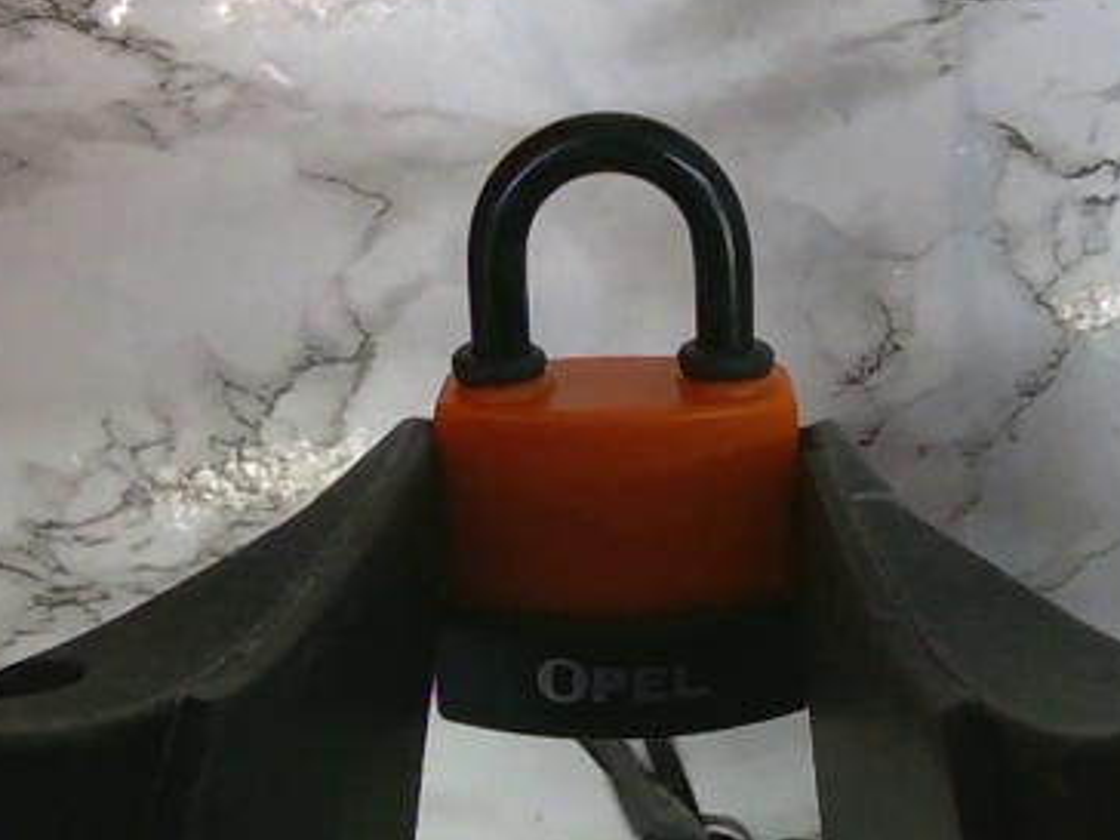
To grasp the padlock at (623, 573), what opening width is needed? Report lengths in meters. A rough figure will do. Just the number. -> 0.04
Please estimate the real-world length of the padlock at (623, 573), taking its longest visible dimension. Report lengths in meters. A rough figure will do. Just the number. -> 0.07
Estimate the real-world distance between the padlock at (623, 573) and the black shackle at (623, 143). Report lengths in meters. A rough figure will do. Just the number. -> 0.05
